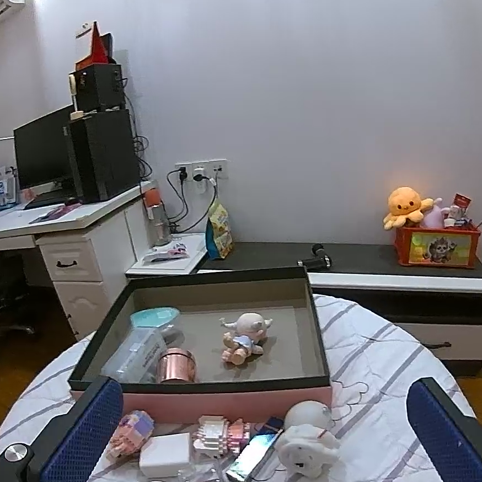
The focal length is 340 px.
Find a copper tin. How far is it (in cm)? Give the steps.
Pixel: (175, 365)
Endpoints: (157, 365), (196, 365)
Size in pixels = 196 - 157 = 39 px
Real size: about 4.3 cm
Depth = focal length * real size / size in pixels = 340 * 4.3 / 39 = 37.5 cm
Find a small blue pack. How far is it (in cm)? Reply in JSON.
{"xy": [252, 458], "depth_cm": 28.2}
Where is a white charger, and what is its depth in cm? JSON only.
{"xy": [164, 455], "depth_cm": 27.9}
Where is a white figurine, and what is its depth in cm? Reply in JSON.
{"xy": [305, 438], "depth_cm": 25.9}
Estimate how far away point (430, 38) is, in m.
0.964
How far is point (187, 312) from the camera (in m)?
0.518
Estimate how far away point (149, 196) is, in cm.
143.0
